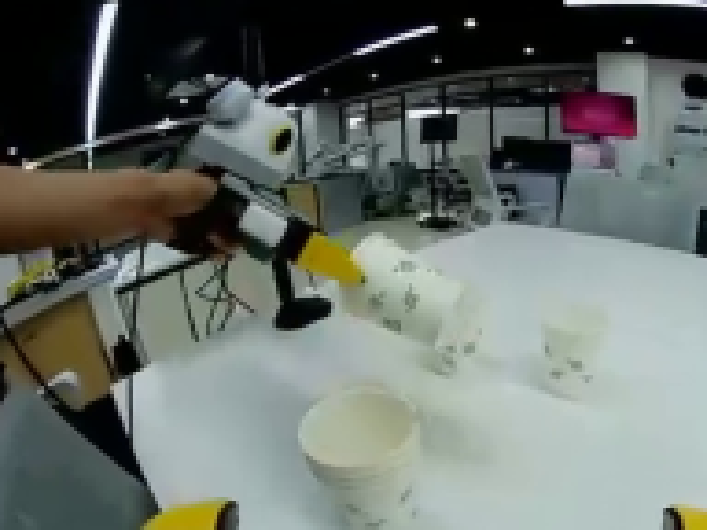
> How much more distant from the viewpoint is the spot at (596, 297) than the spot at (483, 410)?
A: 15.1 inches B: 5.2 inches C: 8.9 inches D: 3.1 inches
C
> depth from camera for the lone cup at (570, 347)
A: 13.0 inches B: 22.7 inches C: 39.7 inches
A
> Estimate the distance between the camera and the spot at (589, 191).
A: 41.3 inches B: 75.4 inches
A
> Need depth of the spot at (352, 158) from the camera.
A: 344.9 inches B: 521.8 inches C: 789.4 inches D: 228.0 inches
D
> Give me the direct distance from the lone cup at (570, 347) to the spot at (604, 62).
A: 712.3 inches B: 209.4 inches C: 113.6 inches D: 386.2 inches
B
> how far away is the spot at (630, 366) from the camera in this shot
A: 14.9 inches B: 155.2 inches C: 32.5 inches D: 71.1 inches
A
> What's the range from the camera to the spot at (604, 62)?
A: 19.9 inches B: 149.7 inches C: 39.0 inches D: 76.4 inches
B
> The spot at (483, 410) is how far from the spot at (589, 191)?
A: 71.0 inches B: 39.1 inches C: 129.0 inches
B
